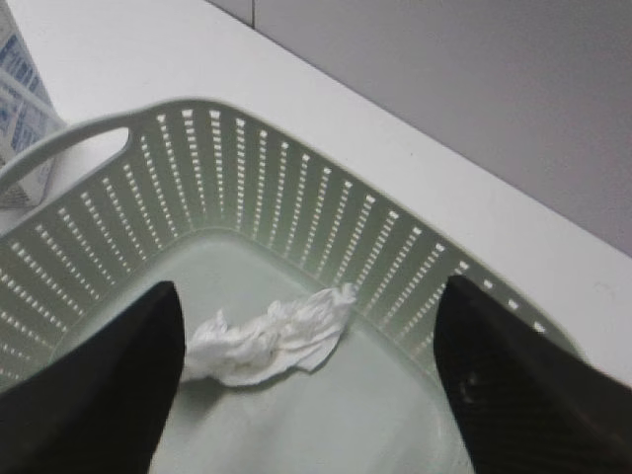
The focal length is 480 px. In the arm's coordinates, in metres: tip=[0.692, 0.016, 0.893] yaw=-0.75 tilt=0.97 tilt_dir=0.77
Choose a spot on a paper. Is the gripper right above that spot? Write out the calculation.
Paper: at (297, 333)
Going straight down, the gripper lands at: (291, 410)
Offset right in the picture ≈ 0.001 m
Offset up in the picture ≈ 0.031 m
Picture right, in the arm's axes = (cos(yaw), sin(yaw)) = (cos(-0.75), sin(-0.75)) = (0.732, -0.682)
Picture up, in the arm's axes = (-sin(yaw), cos(yaw)) = (0.682, 0.732)
Move = offset right · picture right + offset up · picture up = 0.001 · (0.732, -0.682) + 0.031 · (0.682, 0.732) = (0.022, 0.022) m
New position = tip + move = (0.692, 0.016) + (0.022, 0.022) = (0.714, 0.038) m
Distance to move = √(0.022² + 0.022²) = 0.031 m
Lined up (within 0.02 m)? 0.031 ≥ 0.02, so no
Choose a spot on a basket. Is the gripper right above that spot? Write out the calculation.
Basket: at (211, 202)
Going straight down, the gripper lands at: (291, 410)
Offset right in the picture ≈ -0.044 m
Offset up in the picture ≈ 0.098 m
Picture right, in the arm's axes = (cos(yaw), sin(yaw)) = (cos(-0.75), sin(-0.75)) = (0.732, -0.682)
Picture up, in the arm's axes = (-sin(yaw), cos(yaw)) = (0.682, 0.732)
Move = offset right · picture right + offset up · picture up = -0.044 · (0.732, -0.682) + 0.098 · (0.682, 0.732) = (0.035, 0.102) m
New position = tip + move = (0.692, 0.016) + (0.035, 0.102) = (0.727, 0.118) m
Distance to move = √(0.035² + 0.102²) = 0.108 m
Lined up (within 0.02 m)? 0.108 ≥ 0.02, so no
